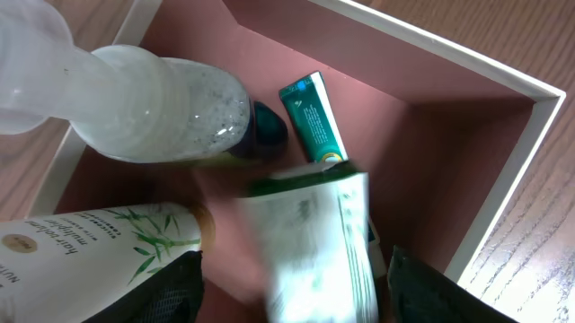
closer: the spot at pixel (497,254) or the spot at pixel (416,67): the spot at pixel (416,67)
the spot at pixel (114,286) camera range: 12.2 centimetres
distance between the spot at pixel (159,265) and the spot at pixel (497,254): 20.7 centimetres
more distant of the spot at pixel (159,265) / the spot at pixel (273,126): the spot at pixel (273,126)
the spot at pixel (94,205) vs the spot at pixel (158,70) closest: the spot at pixel (158,70)
spatial distance the spot at pixel (158,70) to the spot at pixel (114,286): 9.1 centimetres
